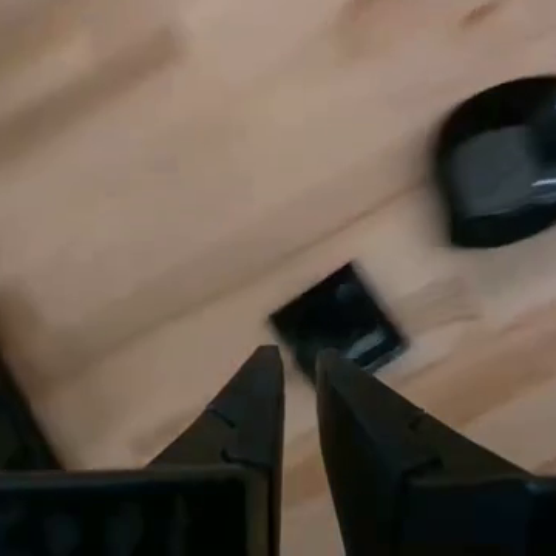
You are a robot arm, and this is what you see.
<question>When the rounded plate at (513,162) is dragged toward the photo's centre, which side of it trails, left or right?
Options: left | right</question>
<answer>right</answer>
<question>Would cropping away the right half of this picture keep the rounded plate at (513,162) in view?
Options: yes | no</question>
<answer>no</answer>
